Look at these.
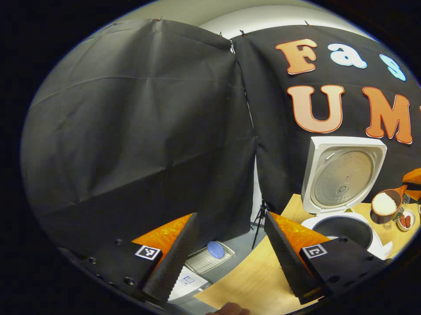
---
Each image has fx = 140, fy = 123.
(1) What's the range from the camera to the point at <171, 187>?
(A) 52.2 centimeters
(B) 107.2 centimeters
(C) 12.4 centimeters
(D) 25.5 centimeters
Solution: (A) 52.2 centimeters
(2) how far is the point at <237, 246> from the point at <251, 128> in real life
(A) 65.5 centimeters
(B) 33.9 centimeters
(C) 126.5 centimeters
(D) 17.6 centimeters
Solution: (C) 126.5 centimeters
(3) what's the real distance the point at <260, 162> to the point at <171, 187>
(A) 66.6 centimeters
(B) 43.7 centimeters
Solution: (A) 66.6 centimeters
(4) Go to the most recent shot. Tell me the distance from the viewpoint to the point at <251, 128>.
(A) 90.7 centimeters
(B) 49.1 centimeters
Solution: (A) 90.7 centimeters
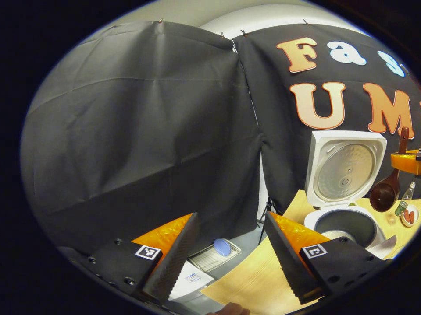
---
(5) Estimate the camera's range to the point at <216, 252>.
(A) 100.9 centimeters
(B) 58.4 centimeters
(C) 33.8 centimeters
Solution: (A) 100.9 centimeters
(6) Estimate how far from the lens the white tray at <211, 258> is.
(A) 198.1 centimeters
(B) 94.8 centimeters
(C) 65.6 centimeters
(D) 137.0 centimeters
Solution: (B) 94.8 centimeters
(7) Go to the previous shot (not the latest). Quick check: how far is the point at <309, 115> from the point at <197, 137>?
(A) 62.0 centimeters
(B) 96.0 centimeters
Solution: (A) 62.0 centimeters
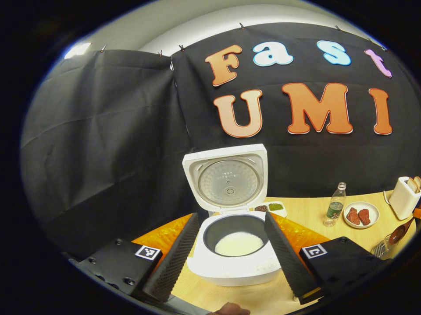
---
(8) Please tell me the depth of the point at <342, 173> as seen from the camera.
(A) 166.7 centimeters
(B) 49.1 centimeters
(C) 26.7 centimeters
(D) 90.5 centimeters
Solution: (B) 49.1 centimeters
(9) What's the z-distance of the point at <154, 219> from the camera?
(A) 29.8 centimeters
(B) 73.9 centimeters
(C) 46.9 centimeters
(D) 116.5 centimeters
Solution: (B) 73.9 centimeters
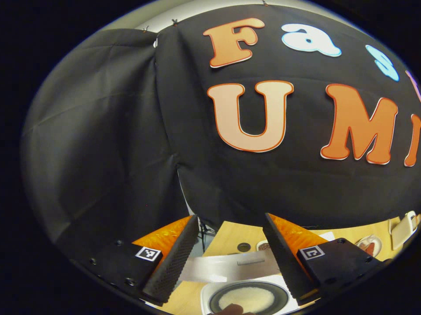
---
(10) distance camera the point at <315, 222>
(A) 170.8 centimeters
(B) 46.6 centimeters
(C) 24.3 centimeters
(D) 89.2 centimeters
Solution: (B) 46.6 centimeters
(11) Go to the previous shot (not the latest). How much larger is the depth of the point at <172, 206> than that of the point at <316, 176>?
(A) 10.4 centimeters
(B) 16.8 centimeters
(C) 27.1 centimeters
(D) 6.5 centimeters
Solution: (C) 27.1 centimeters
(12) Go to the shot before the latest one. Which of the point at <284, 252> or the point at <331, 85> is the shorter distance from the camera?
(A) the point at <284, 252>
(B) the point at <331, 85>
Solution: (A) the point at <284, 252>
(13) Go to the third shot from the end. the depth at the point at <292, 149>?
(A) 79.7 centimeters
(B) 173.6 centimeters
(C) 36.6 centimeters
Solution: (A) 79.7 centimeters
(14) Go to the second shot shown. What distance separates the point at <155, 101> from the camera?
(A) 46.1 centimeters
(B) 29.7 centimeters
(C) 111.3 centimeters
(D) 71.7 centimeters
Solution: (A) 46.1 centimeters
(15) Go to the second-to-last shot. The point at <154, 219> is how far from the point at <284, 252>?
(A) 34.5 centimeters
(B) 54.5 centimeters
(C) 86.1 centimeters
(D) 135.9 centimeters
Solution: (C) 86.1 centimeters
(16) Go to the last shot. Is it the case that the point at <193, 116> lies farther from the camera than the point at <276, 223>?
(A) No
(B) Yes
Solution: (B) Yes
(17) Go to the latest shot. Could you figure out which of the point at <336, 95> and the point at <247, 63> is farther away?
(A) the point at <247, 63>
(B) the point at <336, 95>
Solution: (A) the point at <247, 63>
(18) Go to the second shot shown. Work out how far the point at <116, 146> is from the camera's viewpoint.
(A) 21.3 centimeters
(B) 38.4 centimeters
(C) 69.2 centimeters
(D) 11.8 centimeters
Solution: (B) 38.4 centimeters
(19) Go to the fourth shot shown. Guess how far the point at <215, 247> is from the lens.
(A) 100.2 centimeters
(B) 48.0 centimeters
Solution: (B) 48.0 centimeters
